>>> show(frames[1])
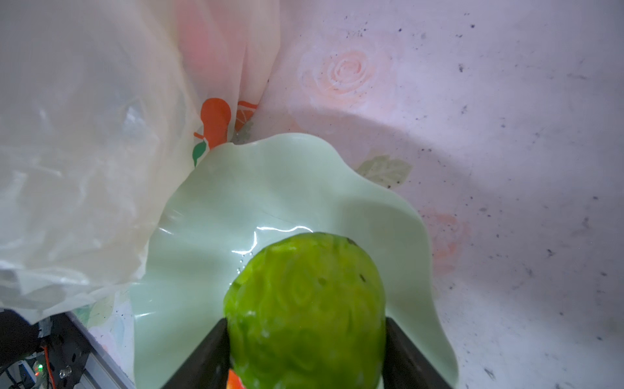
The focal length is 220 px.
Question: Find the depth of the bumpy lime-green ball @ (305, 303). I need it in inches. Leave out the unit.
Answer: 2.9

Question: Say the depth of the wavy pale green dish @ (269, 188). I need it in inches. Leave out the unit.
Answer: 6.6

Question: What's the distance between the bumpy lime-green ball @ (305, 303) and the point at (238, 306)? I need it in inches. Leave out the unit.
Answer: 1.0

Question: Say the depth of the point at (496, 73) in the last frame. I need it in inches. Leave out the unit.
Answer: 6.3

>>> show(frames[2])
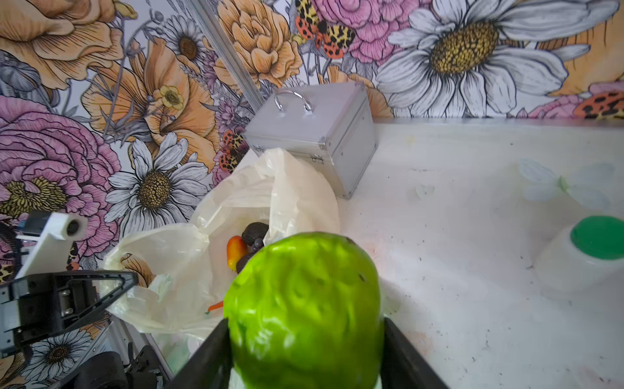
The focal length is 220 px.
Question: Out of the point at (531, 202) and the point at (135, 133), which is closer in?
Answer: point at (531, 202)

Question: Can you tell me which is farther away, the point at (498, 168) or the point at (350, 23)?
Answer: point at (350, 23)

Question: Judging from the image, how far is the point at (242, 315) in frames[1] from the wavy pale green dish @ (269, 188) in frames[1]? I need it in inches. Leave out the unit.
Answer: 4.0

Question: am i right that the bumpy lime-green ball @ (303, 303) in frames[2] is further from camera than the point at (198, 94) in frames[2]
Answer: No.

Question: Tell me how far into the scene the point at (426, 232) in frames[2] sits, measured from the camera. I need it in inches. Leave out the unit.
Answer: 15.2

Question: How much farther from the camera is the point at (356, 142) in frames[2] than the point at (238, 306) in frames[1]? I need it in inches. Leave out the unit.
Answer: 14.7

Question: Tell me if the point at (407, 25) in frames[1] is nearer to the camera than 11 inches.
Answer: Yes.

